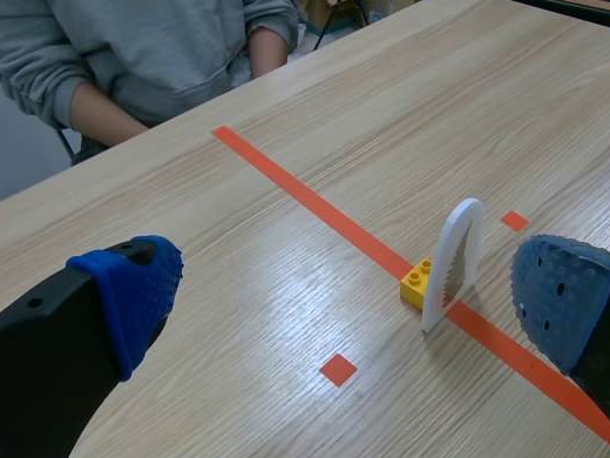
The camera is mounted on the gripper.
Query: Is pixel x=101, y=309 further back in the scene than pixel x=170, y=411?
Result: nope
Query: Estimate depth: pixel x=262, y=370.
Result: about 12.8 inches
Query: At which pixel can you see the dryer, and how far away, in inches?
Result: dryer not visible
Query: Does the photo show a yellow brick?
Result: yep
